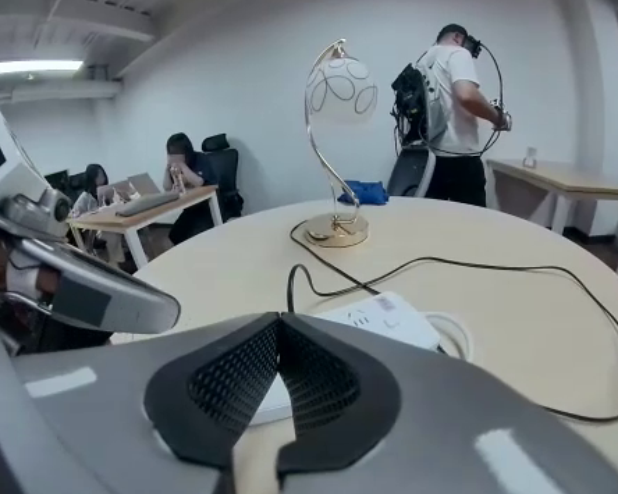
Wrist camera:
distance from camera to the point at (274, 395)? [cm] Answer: About 15.4 cm.
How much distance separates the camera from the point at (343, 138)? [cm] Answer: Its depth is about 154.6 cm.
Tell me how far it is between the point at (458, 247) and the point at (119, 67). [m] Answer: I get 3.997 m.
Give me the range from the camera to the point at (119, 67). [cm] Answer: It's roughly 156.1 cm from the lens.
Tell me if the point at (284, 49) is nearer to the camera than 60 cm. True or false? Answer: false
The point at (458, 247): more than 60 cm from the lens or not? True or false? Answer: false
